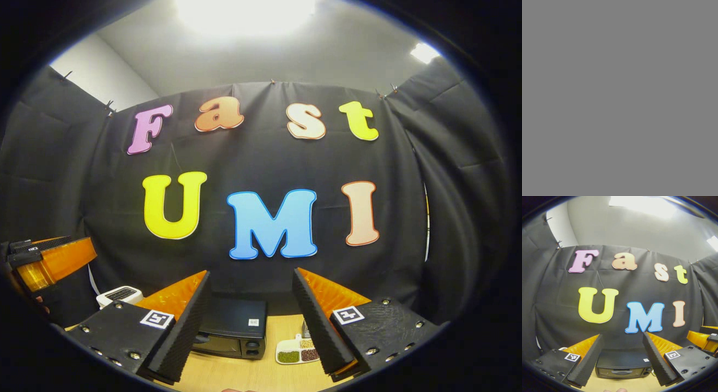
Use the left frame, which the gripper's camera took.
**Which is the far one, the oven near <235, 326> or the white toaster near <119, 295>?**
the white toaster

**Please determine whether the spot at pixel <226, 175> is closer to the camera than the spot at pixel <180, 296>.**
nope

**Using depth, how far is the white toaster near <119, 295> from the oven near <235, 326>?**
approximately 52.0 cm

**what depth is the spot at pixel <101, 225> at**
approximately 61.6 cm

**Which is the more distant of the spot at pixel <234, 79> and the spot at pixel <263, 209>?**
the spot at pixel <234, 79>

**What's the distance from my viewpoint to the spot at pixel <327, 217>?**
approximately 63.9 cm

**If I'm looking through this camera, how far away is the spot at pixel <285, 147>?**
approximately 68.5 cm

